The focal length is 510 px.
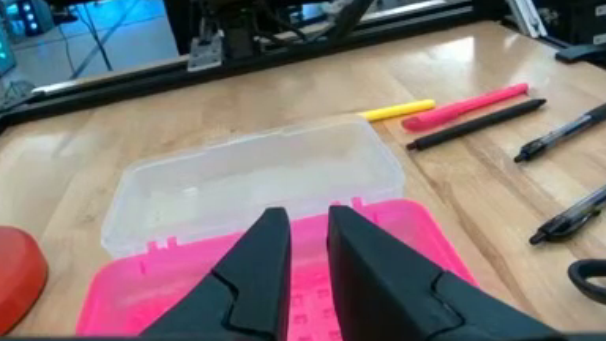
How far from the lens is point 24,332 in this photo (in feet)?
1.107

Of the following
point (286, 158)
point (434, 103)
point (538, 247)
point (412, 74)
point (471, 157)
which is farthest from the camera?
point (412, 74)

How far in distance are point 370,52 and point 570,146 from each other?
337 millimetres

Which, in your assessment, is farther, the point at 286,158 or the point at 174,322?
the point at 286,158

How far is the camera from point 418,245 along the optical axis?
0.329 m

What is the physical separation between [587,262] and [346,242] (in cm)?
26.5

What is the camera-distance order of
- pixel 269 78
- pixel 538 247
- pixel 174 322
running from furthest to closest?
pixel 269 78
pixel 538 247
pixel 174 322

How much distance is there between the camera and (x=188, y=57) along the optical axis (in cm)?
78.2

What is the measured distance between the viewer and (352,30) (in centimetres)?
74.9

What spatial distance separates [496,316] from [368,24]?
743 mm

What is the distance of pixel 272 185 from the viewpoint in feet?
1.462

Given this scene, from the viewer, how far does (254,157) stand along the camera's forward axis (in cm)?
47.6

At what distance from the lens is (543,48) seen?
605 mm

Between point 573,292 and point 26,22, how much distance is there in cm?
487.7

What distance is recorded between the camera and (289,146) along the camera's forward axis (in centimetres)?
48.0

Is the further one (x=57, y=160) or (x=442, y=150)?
(x=57, y=160)

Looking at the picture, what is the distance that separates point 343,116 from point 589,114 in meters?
0.220

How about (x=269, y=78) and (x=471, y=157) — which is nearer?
(x=471, y=157)

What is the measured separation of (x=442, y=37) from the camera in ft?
2.314

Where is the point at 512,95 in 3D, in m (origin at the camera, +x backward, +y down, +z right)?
(-0.511, -0.074, 0.202)

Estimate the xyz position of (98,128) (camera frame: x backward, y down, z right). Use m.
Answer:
(-0.645, -0.055, -0.268)

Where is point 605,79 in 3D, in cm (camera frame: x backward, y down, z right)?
(-51.0, -8.8, 28.9)

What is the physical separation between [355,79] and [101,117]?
0.347 meters
